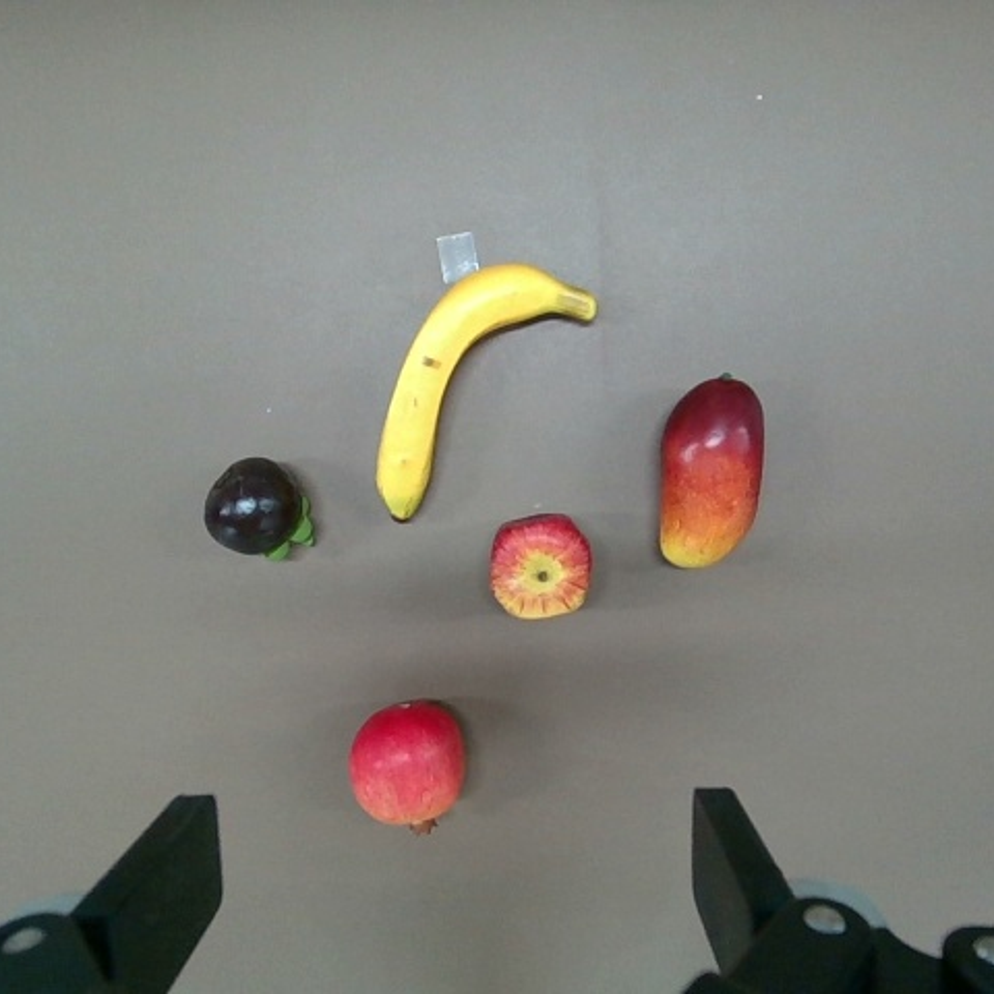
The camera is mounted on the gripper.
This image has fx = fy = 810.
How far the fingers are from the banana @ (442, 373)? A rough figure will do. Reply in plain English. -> Distance is 37 cm.
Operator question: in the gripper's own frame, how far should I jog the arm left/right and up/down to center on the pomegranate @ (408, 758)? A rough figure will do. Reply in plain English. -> The gripper should go 6 cm to the left and 13 cm down.
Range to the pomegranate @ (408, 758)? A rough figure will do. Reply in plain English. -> Its depth is about 51 cm.
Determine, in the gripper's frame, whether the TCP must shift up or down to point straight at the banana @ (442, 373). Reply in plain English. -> In the gripper frame, pointing straight at the banana @ (442, 373) requires the gripper to move up.
